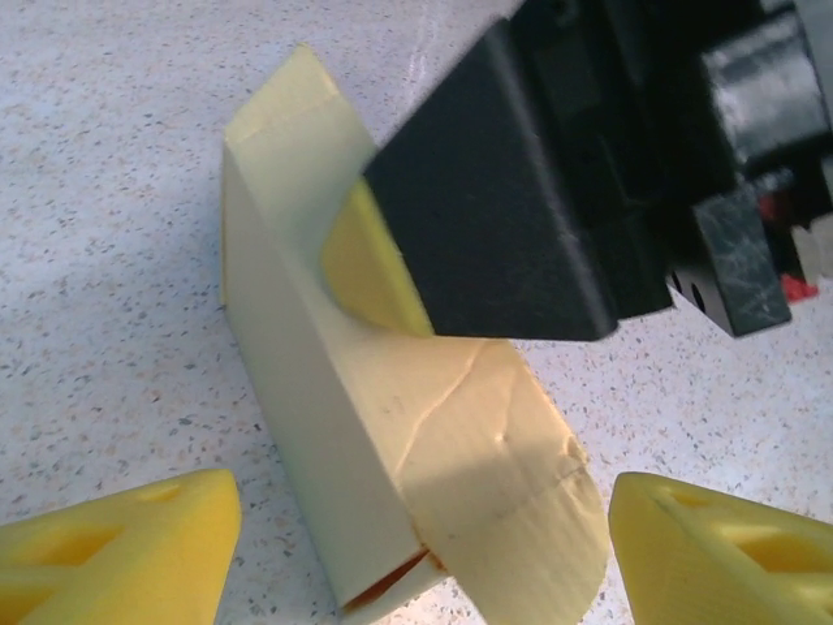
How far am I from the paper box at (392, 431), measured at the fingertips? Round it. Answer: 3 centimeters.
